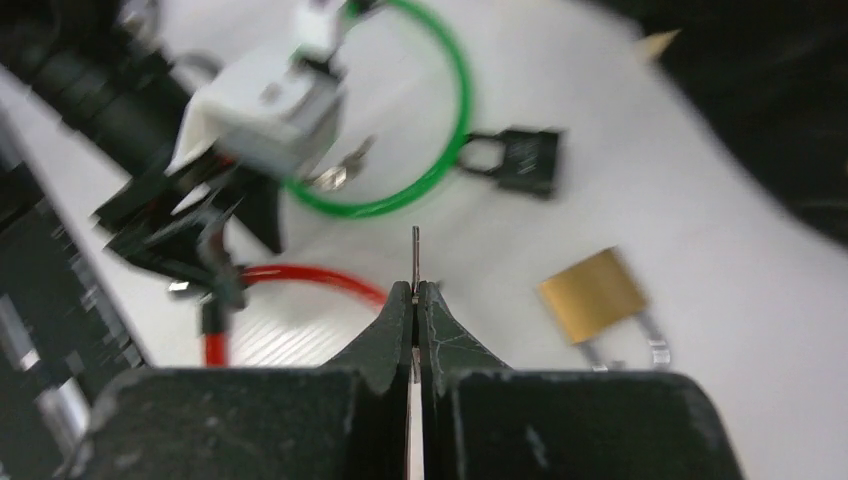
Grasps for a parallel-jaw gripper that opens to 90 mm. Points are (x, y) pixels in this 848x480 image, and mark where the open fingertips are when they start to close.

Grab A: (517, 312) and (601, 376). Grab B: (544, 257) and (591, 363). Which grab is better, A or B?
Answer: B

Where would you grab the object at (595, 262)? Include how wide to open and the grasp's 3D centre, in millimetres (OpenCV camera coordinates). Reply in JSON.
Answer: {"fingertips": [[564, 256], [617, 340]], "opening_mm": 72, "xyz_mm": [127, 42, 325]}

